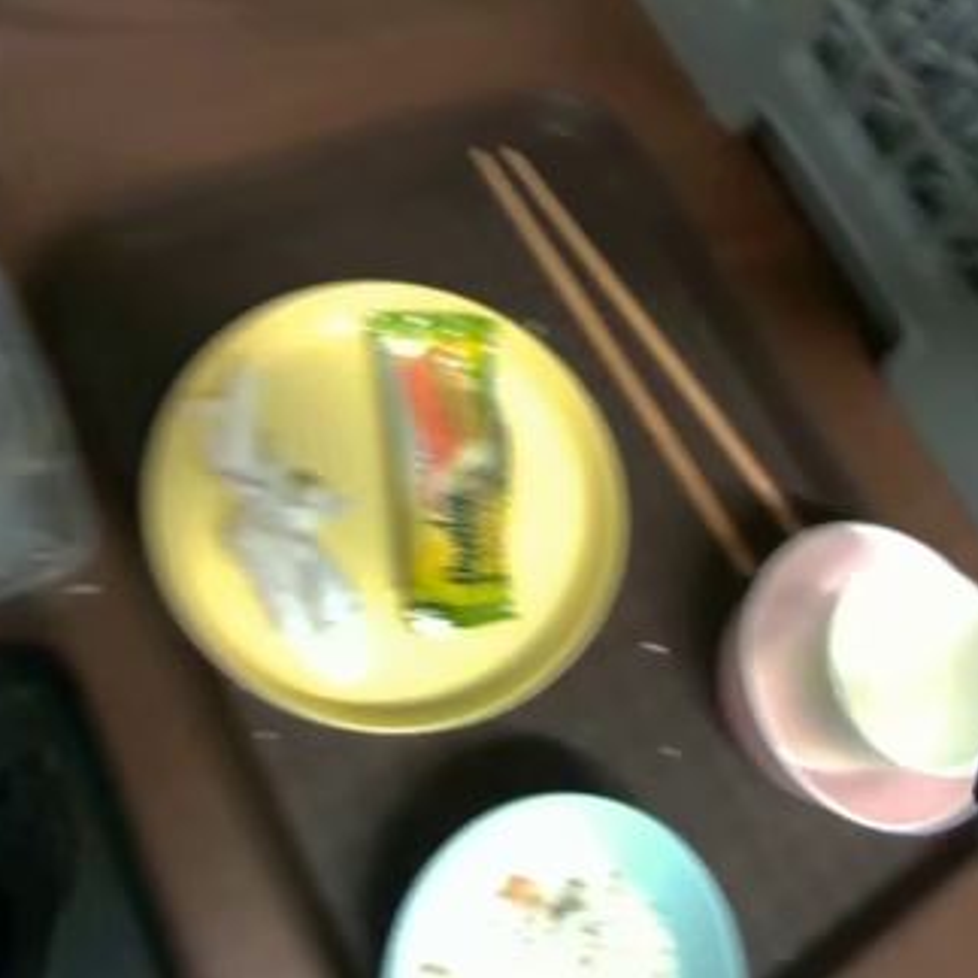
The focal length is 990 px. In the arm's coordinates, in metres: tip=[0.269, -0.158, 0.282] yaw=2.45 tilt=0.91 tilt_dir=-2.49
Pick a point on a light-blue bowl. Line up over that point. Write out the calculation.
Light-blue bowl: at (549, 834)
Going straight down, the gripper lands at: (281, 853)
Error right in the picture: about 0.092 m
Error up in the picture: about 0.008 m
Picture right, in the arm's axes = (cos(yaw), sin(yaw)) = (cos(2.45), sin(2.45)) = (-0.770, 0.638)
Picture up, in the arm's axes = (-sin(yaw), cos(yaw)) = (-0.638, -0.770)
Move = error right * picture right + error up * picture up = 0.092 * (-0.770, 0.638) + 0.008 * (-0.638, -0.770) = (-0.076, 0.053) m
New position = tip + move = (0.269, -0.158) + (-0.076, 0.053) = (0.193, -0.105) m
Length of the move = sqrt((-0.076)^2 + 0.053^2) = 0.093 m
Lined up already (within 0.02 m)? 0.093 >= 0.02, so no
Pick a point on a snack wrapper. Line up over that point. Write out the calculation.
Snack wrapper: at (434, 349)
Going straight down, the gripper lands at: (281, 853)
Error right in the picture: about 0.041 m
Error up in the picture: about 0.200 m
Picture right, in the arm's axes = (cos(yaw), sin(yaw)) = (cos(2.45), sin(2.45)) = (-0.770, 0.638)
Picture up, in the arm's axes = (-sin(yaw), cos(yaw)) = (-0.638, -0.770)
Move = error right * picture right + error up * picture up = 0.041 * (-0.770, 0.638) + 0.200 * (-0.638, -0.770) = (-0.159, -0.128) m
New position = tip + move = (0.269, -0.158) + (-0.159, -0.128) = (0.110, -0.286) m
Length of the move = sqrt((-0.159)^2 + (-0.128)^2) = 0.204 m
Lined up already (within 0.02 m)? 0.204 >= 0.02, so no
